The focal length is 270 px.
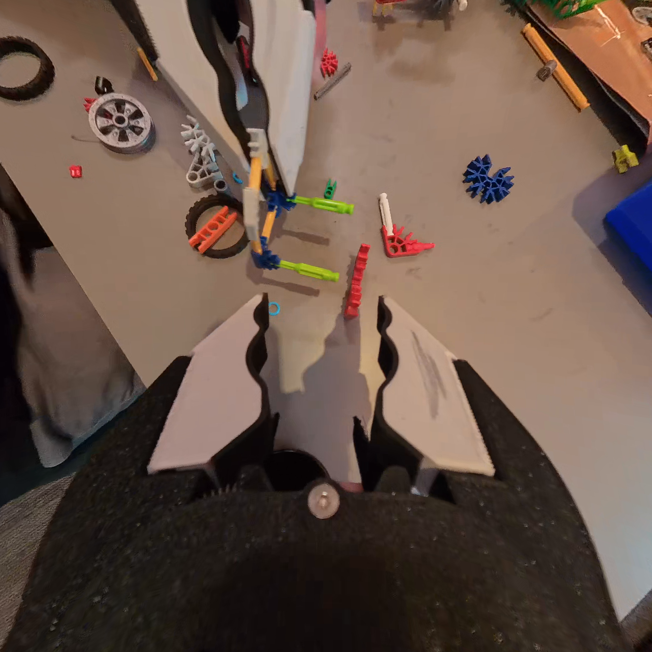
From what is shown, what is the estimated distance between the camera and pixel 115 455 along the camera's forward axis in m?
0.063

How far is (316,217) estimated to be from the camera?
0.662 ft

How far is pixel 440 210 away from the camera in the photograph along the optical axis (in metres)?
0.211

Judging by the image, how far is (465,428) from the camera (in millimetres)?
70

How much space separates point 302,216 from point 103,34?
20.2 cm

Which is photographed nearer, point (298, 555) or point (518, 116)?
point (298, 555)

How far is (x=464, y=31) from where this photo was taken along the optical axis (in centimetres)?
23.1

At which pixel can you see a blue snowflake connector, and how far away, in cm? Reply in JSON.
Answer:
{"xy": [488, 180], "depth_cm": 20.9}

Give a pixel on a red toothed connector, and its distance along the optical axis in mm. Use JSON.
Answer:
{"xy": [357, 282], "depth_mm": 188}

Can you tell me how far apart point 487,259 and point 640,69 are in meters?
0.199

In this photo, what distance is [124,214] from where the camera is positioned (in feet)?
0.624

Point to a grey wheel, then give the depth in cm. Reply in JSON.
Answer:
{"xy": [120, 121], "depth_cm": 19.3}

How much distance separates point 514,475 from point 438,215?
0.196m

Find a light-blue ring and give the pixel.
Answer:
(273, 308)

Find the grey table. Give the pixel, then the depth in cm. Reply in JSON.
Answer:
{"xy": [458, 317], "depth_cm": 20.1}

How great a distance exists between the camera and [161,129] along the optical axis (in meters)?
0.200

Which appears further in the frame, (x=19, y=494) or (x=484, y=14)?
(x=19, y=494)

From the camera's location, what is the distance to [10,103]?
0.192 m

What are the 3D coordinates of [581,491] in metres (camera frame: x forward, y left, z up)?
(0.193, -0.180, -0.116)

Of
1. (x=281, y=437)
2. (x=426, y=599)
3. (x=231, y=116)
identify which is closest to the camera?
(x=426, y=599)

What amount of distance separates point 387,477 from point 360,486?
0.144 m

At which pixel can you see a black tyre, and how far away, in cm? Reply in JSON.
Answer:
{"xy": [192, 220], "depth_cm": 18.8}

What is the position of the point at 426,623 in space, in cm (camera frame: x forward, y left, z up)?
(3.8, -1.4, -4.2)
